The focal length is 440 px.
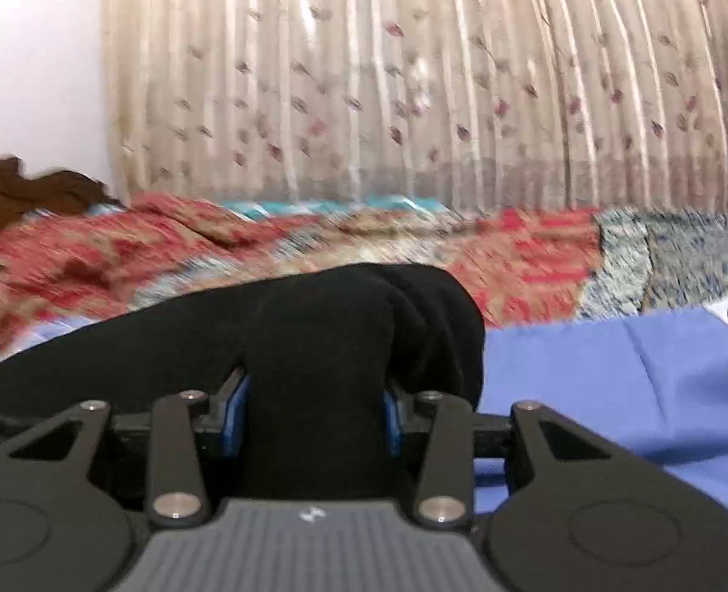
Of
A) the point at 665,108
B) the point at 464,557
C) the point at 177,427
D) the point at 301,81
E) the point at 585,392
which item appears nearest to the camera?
the point at 464,557

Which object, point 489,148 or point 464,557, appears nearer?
point 464,557

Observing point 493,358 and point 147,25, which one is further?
point 147,25

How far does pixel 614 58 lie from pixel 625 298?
81.7cm

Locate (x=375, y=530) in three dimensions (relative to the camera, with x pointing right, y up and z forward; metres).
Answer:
(0.002, -0.031, 0.054)

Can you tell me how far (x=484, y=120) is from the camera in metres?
1.10

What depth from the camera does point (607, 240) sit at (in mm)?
652

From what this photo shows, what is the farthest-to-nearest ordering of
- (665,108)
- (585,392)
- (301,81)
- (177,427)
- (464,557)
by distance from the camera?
(301,81) → (665,108) → (585,392) → (177,427) → (464,557)

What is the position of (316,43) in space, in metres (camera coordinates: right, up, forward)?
(-0.121, 0.732, 1.153)

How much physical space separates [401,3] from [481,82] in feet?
1.02

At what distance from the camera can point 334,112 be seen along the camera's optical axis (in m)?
1.21

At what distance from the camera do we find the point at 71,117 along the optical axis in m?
1.18

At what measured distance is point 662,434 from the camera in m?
0.34

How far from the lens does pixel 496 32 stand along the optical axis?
3.282 ft

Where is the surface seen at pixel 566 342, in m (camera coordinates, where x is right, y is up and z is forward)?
(0.220, -0.052, 0.452)

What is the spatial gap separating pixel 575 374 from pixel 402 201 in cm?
88.5

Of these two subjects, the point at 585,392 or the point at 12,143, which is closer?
the point at 585,392

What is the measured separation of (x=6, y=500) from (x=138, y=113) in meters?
1.62

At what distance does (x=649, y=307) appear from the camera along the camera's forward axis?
45.5 centimetres

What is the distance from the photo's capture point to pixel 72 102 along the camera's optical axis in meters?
1.17

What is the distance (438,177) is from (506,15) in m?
0.49

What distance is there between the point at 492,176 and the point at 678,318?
0.80 m

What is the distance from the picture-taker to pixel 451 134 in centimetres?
113.8
